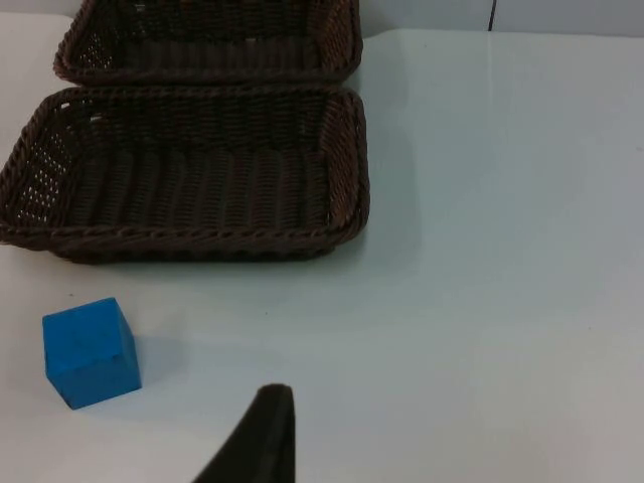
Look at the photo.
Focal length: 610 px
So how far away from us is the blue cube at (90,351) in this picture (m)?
0.405

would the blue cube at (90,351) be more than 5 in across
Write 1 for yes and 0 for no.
0

